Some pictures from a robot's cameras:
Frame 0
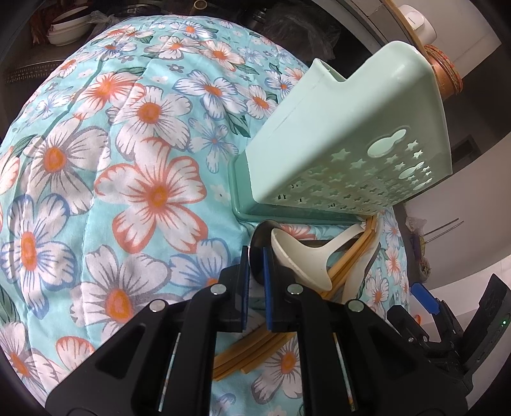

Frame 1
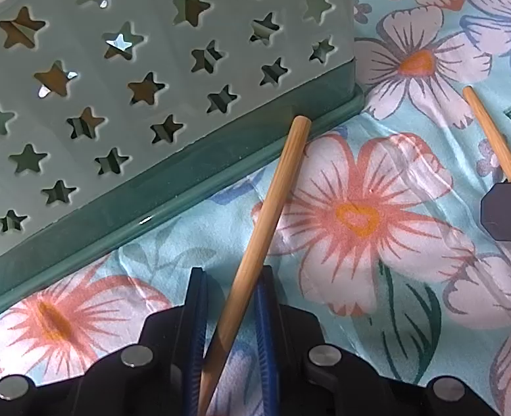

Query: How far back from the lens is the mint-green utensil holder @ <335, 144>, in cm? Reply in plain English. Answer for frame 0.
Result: 8.2 cm or so.
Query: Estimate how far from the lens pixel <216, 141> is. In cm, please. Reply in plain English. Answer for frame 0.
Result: I'd say 14.9 cm.
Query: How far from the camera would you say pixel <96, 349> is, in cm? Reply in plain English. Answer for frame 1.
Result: Pixel <96, 349> sits about 11.6 cm away.
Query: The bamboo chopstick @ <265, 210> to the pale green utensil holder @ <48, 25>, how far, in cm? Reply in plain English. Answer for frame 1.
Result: About 8.1 cm, straight-line.
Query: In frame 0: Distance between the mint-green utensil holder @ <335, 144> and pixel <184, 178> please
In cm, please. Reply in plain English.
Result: I'd say 8.9 cm.
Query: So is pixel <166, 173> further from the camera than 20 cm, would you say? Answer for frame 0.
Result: No
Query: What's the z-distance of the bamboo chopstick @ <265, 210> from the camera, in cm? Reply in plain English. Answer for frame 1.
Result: That's 12.4 cm.
